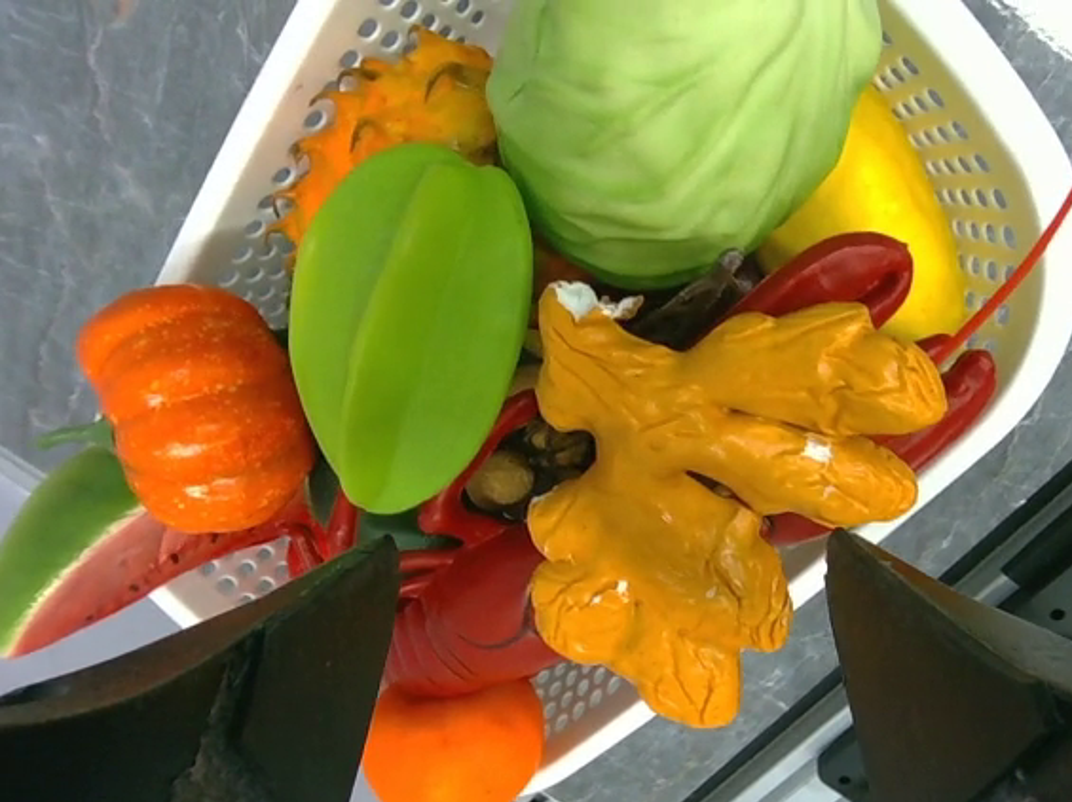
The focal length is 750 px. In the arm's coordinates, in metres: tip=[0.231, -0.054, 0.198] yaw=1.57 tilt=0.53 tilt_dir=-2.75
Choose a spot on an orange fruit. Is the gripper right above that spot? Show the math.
Orange fruit: pixel (448, 763)
Where the gripper would land: (640, 485)
Offset right in the picture ≈ -0.078 m
Offset up in the picture ≈ -0.137 m
Picture right, in the arm's axes = (cos(yaw), sin(yaw)) = (cos(1.57), sin(1.57)) = (0.001, 1.000)
Picture up, in the arm's axes = (-sin(yaw), cos(yaw)) = (-1.000, 0.001)
Move = offset right × picture right + offset up × picture up = -0.078 × (0.001, 1.000) + (-0.137) × (-1.000, 0.001) = (0.137, -0.078) m
Goal = tip + move = (0.231, -0.054) + (0.137, -0.078) = (0.368, -0.132) m
Length of the move = √(0.137² + (-0.078)²) = 0.158 m
Lined up (within 0.02 m)? 0.158 ≥ 0.02, so no
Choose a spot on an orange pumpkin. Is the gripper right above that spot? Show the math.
Orange pumpkin: pixel (186, 370)
Where the gripper would land: (640, 485)
Offset right in the picture ≈ -0.135 m
Offset up in the picture ≈ 0.017 m
Picture right, in the arm's axes = (cos(yaw), sin(yaw)) = (cos(1.57), sin(1.57)) = (0.001, 1.000)
Picture up, in the arm's axes = (-sin(yaw), cos(yaw)) = (-1.000, 0.001)
Move = offset right × picture right + offset up × picture up = -0.135 × (0.001, 1.000) + 0.017 × (-1.000, 0.001) = (-0.017, -0.135) m
Goal = tip + move = (0.231, -0.054) + (-0.017, -0.135) = (0.214, -0.189) m
Length of the move = √((-0.017)² + (-0.135)²) = 0.136 m
Lined up (within 0.02 m)? 0.136 ≥ 0.02, so no
